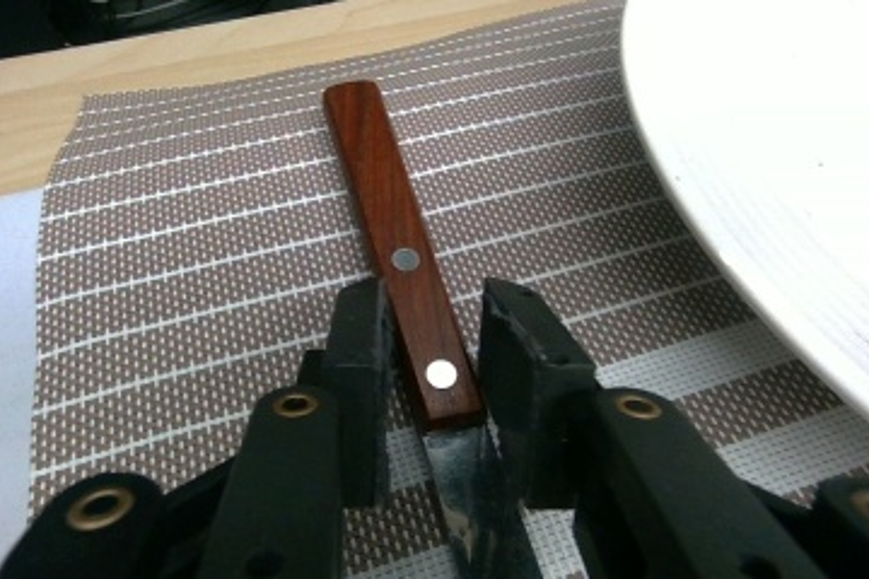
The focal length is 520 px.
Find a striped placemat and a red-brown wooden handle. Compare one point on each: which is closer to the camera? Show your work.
Striped placemat: pixel (201, 247), depth: about 12.8 cm
Red-brown wooden handle: pixel (447, 406), depth: about 8.6 cm
Comparison: 8.6 < 12.8
Answer: red-brown wooden handle
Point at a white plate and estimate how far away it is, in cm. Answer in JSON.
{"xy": [763, 78], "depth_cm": 13.3}
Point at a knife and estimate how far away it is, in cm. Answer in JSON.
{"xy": [488, 544], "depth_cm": 7.9}
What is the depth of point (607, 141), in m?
0.144
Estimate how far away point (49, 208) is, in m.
0.135
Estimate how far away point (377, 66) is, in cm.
17.8
